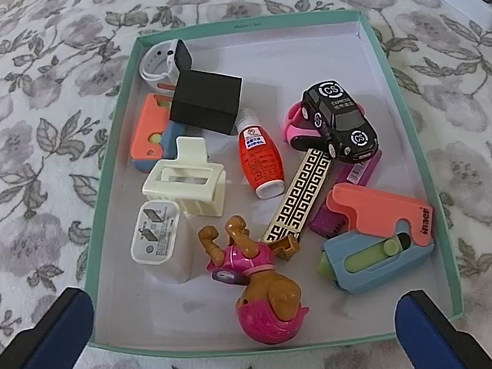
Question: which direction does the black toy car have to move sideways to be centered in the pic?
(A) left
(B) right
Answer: (A) left

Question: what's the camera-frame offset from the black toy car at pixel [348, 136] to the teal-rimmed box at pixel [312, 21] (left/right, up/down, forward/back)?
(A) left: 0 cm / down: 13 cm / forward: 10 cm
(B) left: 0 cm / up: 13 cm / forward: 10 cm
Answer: (B) left: 0 cm / up: 13 cm / forward: 10 cm

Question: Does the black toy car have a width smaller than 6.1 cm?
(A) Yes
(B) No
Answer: (A) Yes

